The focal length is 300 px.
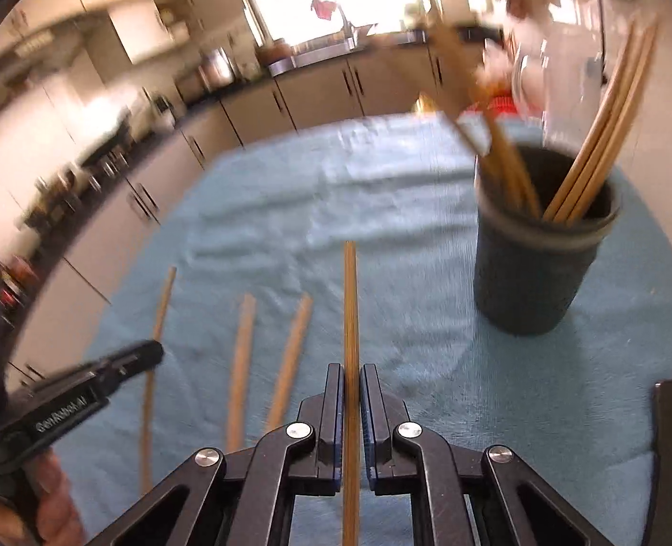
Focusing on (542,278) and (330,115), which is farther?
(330,115)

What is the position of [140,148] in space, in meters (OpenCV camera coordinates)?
(-0.961, -0.634, 1.118)

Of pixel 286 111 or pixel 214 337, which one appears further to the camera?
pixel 286 111

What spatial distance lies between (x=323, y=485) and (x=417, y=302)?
6.26 inches

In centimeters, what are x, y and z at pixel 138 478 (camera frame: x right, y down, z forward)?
(-17.1, 16.8, 15.9)

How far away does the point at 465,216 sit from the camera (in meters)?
0.247

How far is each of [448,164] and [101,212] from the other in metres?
1.079

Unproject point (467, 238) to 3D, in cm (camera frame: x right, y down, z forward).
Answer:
(11.0, -3.1, 22.9)

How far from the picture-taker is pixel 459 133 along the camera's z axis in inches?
4.78

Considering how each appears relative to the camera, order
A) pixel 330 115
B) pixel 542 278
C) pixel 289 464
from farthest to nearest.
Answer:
pixel 330 115
pixel 542 278
pixel 289 464

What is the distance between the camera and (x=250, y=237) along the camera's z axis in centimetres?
32.1

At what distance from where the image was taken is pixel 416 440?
70 millimetres

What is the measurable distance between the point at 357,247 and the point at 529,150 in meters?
0.164

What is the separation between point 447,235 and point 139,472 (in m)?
0.338

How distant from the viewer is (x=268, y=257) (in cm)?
28.6

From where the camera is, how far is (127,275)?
375 mm

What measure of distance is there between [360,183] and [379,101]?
3.753 ft

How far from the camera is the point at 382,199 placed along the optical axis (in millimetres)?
296

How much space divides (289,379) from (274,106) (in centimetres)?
150.5

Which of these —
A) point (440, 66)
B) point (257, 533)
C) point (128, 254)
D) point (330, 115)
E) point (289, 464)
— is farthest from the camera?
point (330, 115)

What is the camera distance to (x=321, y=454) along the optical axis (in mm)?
70

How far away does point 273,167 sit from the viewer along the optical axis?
1.432 ft

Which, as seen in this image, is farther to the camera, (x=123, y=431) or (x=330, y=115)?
(x=330, y=115)
